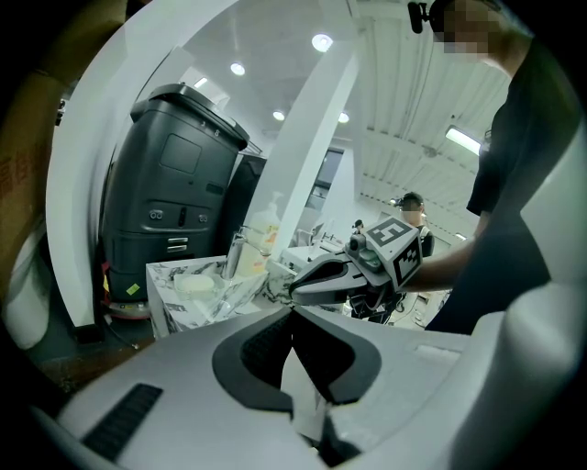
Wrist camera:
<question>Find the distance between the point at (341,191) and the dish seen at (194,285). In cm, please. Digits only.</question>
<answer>584.7</answer>
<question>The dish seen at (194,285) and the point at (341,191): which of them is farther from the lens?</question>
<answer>point at (341,191)</answer>
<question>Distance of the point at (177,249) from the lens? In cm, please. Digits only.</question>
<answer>53.4</answer>
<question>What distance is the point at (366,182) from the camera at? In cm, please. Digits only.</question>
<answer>391.2</answer>
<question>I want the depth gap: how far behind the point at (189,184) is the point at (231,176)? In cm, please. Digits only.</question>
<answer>48.9</answer>
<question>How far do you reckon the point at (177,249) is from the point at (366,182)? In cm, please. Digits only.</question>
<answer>473.2</answer>
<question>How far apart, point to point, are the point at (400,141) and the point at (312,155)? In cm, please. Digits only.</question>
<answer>228.9</answer>
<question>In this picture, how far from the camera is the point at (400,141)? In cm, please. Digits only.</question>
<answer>171.9</answer>
